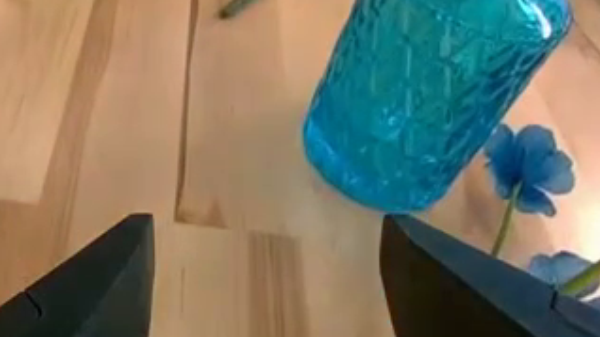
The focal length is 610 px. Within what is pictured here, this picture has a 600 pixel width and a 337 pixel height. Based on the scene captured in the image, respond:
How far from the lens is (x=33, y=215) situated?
0.592ft

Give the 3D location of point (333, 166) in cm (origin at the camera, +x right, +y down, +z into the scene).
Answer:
(1.1, -0.1, 22.4)

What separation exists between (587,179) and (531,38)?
0.375ft

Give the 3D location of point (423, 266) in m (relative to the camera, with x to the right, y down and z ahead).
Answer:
(0.018, 0.015, 0.096)

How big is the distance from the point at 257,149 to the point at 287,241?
0.129 ft

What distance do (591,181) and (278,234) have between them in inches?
5.73

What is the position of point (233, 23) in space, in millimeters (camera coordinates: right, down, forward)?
(-30, -64, 266)

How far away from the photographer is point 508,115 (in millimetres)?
283

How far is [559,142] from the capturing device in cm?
28.3

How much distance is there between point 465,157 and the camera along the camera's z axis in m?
0.218

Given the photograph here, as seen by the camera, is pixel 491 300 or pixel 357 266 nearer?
pixel 491 300

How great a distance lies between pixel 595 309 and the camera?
7.7 centimetres

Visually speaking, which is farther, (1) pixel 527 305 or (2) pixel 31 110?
(2) pixel 31 110

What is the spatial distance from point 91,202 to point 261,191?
0.058 meters

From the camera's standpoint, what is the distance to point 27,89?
8.20 inches

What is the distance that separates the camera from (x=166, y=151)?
0.212 metres

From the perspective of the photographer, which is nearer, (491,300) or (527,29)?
(491,300)

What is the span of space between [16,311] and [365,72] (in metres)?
0.152

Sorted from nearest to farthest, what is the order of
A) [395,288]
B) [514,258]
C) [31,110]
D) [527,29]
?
[395,288], [527,29], [31,110], [514,258]

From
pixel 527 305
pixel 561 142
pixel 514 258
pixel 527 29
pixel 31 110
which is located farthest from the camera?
pixel 561 142

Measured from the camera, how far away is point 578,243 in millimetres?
246

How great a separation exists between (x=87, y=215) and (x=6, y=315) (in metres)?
0.126

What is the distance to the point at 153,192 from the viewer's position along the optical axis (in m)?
0.200
